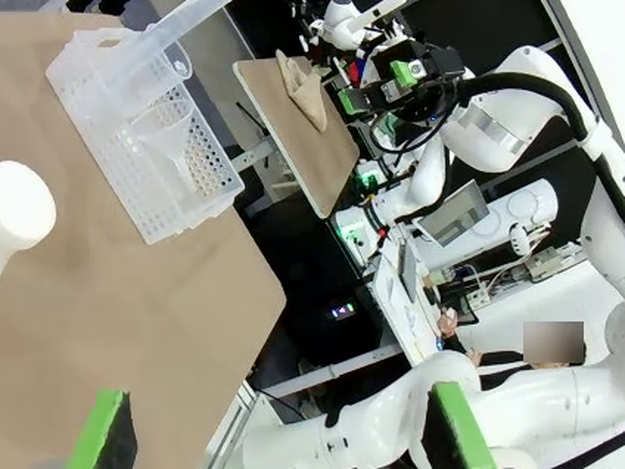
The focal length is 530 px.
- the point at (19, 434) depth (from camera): 0.373 meters.
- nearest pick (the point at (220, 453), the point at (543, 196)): The point at (220, 453).
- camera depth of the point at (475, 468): 0.112 meters.
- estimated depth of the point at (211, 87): 3.697 meters.
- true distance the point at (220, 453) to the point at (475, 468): 0.773 meters.
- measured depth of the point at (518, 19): 4.320 meters.
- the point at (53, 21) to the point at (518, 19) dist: 4.579 meters.
